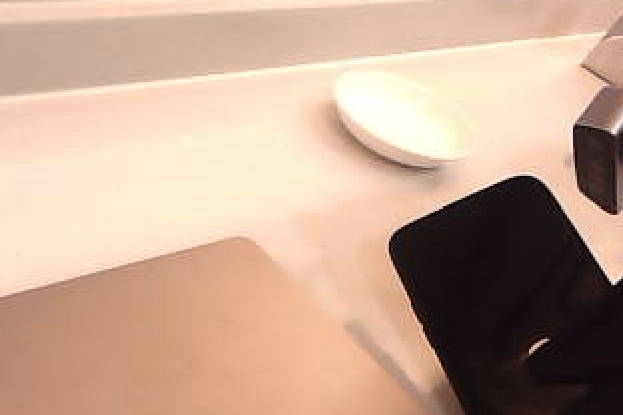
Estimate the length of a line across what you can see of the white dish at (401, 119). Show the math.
Actual size ~ 9.8 cm
Edges: (335, 82), (461, 157)
Size in pixels = sqrt((461 - 335)**2 + (157 - 82)**2) = 147 px
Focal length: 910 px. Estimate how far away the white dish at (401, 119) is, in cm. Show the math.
Depth = focal length * actual size / size in pixels = 910 * 9.8 / 147 = 60.7 cm
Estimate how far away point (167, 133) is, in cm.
54.5
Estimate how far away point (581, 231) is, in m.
0.591
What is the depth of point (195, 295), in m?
0.402
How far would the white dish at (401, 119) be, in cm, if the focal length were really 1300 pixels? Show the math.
Depth = focal length * actual size / size in pixels = 1300 * 9.8 / 147 = 86.7 cm
